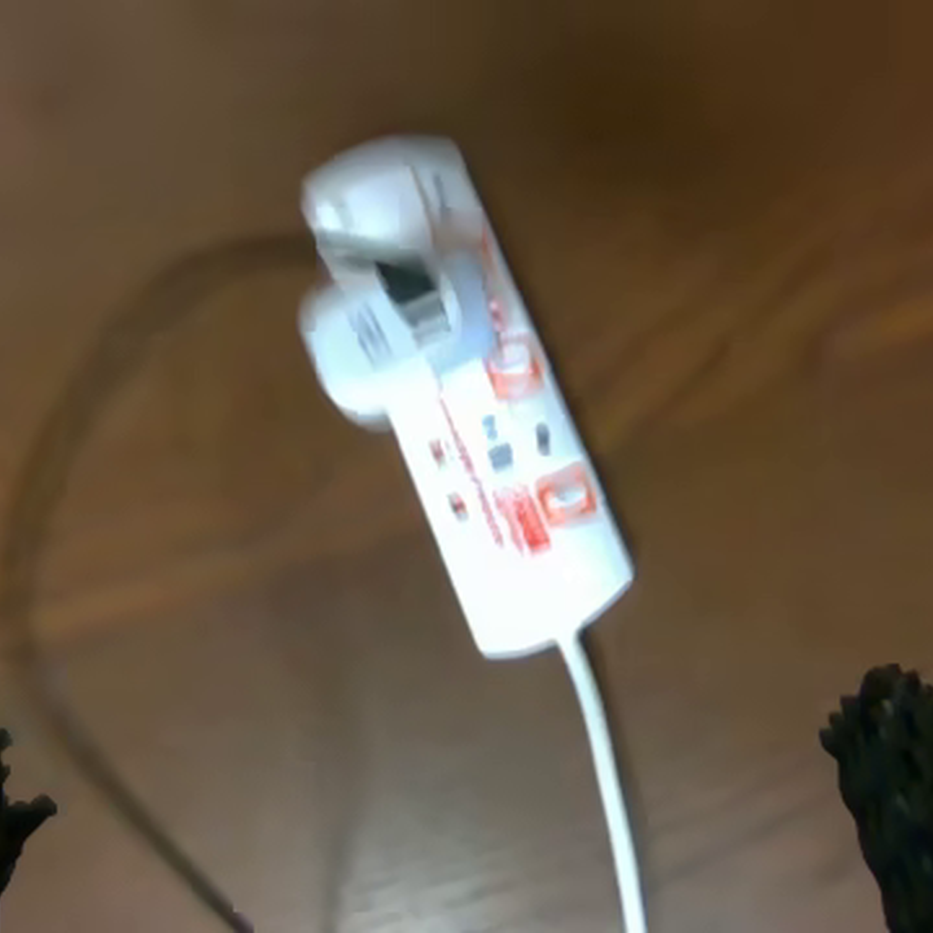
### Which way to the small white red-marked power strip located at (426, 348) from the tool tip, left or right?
Right.

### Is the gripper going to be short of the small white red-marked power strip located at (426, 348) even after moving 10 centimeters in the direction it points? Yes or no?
Yes.

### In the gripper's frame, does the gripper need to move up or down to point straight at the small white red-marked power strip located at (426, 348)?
Down.

